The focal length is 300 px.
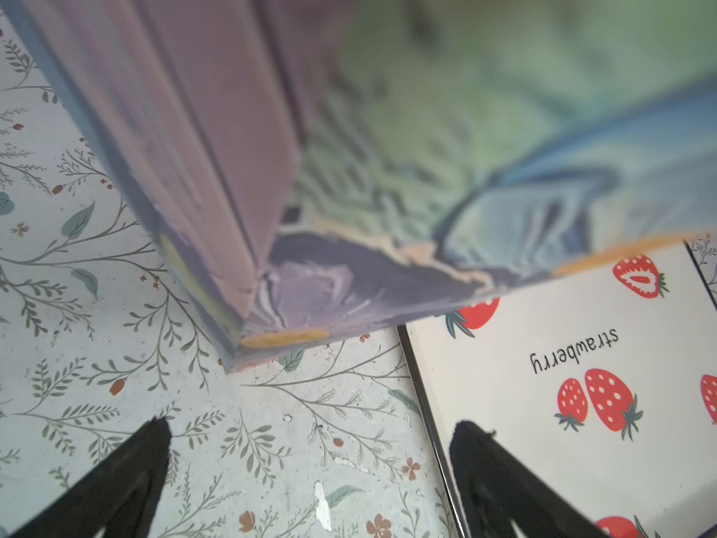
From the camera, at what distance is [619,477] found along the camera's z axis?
1.009 feet

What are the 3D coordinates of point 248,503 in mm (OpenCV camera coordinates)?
(-79, 156, 205)

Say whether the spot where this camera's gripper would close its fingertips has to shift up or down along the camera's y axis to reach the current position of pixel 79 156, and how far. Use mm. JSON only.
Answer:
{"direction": "up", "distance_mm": 137}

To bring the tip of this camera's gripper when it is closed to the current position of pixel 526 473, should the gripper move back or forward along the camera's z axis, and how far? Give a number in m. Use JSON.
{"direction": "back", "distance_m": 0.020}

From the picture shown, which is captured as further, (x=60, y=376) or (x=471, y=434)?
(x=60, y=376)

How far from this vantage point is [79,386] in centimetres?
18.3

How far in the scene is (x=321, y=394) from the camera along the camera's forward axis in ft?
0.783

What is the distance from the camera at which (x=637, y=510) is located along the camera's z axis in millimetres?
305

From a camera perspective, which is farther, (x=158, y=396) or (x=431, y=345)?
(x=431, y=345)

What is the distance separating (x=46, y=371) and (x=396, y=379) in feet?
0.856

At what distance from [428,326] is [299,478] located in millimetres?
154

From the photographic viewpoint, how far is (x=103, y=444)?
0.181 meters

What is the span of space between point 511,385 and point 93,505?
30.8cm

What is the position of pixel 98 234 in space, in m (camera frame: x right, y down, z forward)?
(-0.204, -0.026, 0.207)

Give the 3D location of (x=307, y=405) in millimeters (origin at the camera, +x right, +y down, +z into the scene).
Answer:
(-42, 100, 233)

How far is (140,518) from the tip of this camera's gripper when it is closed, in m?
0.046

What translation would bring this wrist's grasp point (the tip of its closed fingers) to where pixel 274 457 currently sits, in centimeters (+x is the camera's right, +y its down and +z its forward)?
(-4.7, 8.1, 12.4)

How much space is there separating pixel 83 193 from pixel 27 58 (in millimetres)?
132

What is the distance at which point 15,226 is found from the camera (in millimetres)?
188

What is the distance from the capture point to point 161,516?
0.076 m

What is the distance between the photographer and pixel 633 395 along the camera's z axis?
33.5 centimetres

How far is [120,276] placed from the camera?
0.206 m

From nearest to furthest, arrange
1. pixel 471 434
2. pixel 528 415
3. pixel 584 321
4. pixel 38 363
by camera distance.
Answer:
pixel 471 434, pixel 38 363, pixel 528 415, pixel 584 321

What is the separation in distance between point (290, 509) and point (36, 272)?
248 mm

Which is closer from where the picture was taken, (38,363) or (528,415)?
(38,363)

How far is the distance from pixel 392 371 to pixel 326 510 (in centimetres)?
10.8

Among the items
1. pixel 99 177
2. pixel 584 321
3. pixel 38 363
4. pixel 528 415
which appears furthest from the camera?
pixel 584 321
